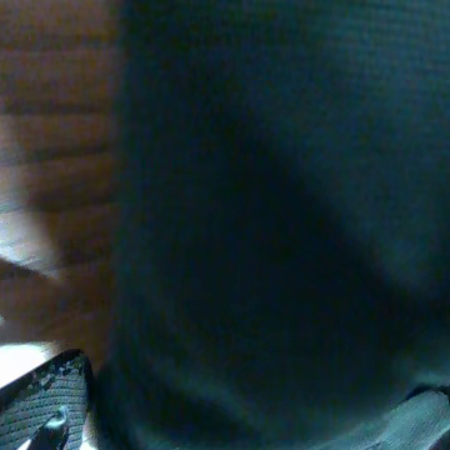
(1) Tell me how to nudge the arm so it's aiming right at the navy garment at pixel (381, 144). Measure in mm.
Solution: right 20, up 54
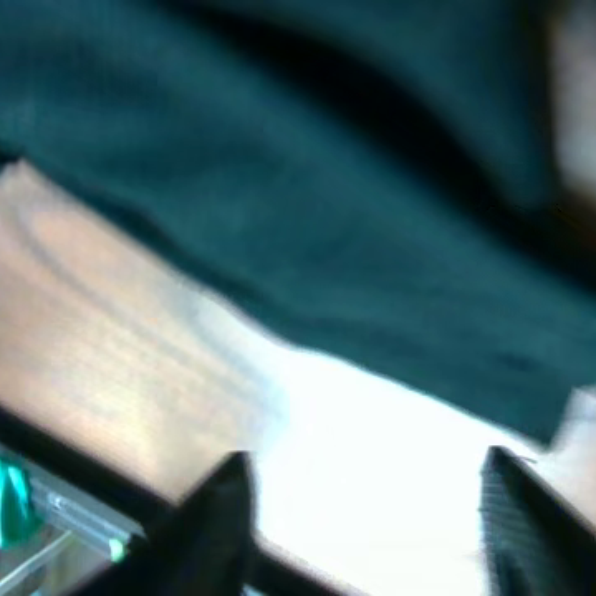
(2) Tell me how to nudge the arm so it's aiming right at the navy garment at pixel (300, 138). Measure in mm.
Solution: left 19, up 47
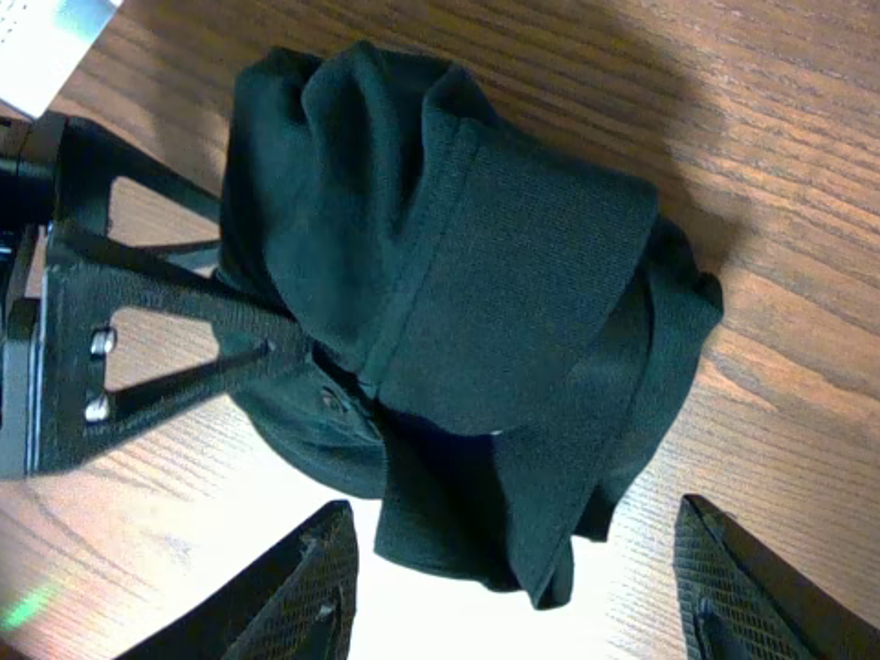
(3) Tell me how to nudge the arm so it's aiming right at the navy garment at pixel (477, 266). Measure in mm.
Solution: left 10, up 16
